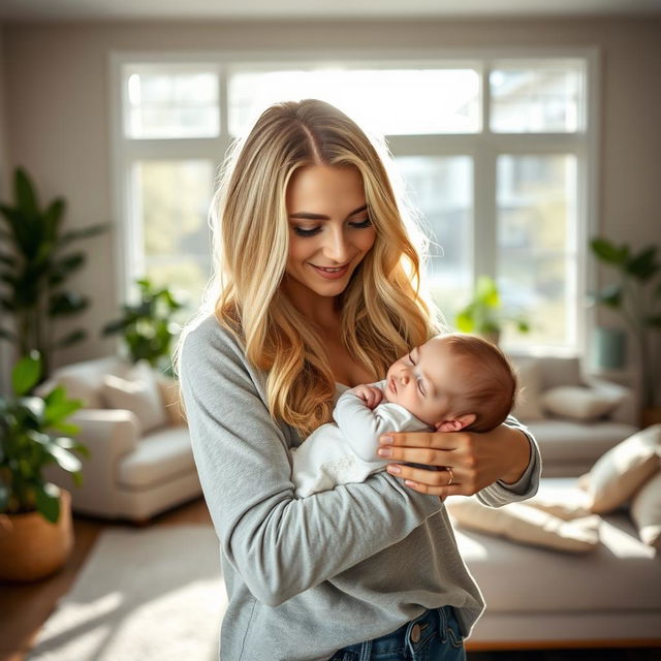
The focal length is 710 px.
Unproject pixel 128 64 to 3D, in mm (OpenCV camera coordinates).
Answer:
(-1612, -2124, 5699)

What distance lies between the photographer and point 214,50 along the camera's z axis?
5.68 meters

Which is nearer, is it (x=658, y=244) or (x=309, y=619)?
(x=309, y=619)

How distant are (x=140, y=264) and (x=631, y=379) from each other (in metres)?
4.06

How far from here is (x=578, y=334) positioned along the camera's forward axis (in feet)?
20.3

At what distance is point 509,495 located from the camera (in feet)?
3.99

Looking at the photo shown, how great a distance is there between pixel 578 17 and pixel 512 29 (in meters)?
0.53

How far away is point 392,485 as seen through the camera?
1028 millimetres

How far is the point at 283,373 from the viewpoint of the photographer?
1092 millimetres

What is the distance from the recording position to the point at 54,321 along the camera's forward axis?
5809 millimetres

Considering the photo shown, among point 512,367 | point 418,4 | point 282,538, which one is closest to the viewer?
point 282,538

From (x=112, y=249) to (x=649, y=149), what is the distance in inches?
177

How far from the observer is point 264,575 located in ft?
3.07

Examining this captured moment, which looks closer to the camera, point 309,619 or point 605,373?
point 309,619

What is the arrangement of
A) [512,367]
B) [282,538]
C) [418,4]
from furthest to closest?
[418,4] > [512,367] > [282,538]

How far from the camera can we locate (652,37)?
579cm

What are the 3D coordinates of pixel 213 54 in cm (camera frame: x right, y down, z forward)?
(-93, -220, 567)

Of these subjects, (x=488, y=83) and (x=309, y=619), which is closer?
(x=309, y=619)

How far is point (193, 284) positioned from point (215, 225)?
16.1 ft

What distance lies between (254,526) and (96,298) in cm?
524

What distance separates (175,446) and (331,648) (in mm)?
3630

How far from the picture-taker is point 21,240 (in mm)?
5324

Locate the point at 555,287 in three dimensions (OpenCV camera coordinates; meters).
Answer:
(1.96, -0.37, 6.21)
